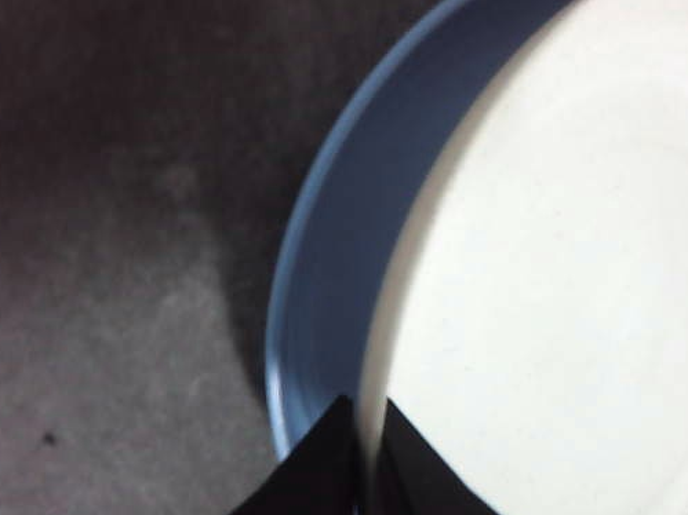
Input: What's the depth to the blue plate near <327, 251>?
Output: 16.0 cm
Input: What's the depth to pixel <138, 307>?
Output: 15.5 cm
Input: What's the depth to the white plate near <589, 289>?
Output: 14.6 cm
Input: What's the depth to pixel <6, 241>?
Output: 13.8 cm
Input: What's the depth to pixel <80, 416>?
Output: 15.5 cm
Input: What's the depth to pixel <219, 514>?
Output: 18.0 cm
